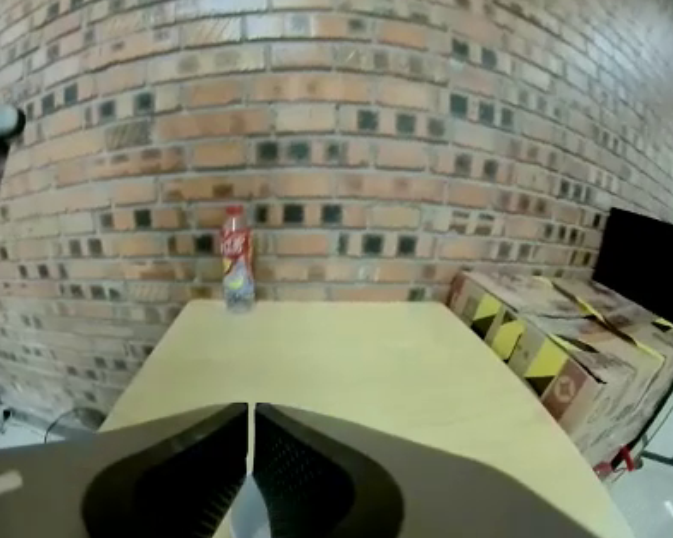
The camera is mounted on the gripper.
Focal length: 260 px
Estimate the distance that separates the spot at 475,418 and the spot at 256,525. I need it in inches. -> The straight-line distance between the spot at 475,418 and the spot at 256,525 is 10.2 inches.
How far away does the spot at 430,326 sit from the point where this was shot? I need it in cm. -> The camera is separated from the spot at 430,326 by 47.1 centimeters.
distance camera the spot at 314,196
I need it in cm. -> In this image, the depth of the spot at 314,196 is roughly 45.0 centimeters.
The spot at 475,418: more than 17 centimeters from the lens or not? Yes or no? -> yes
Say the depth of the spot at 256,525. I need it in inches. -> Relative to the camera, the spot at 256,525 sits at a depth of 5.5 inches.
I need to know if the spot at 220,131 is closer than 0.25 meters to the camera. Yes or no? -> no
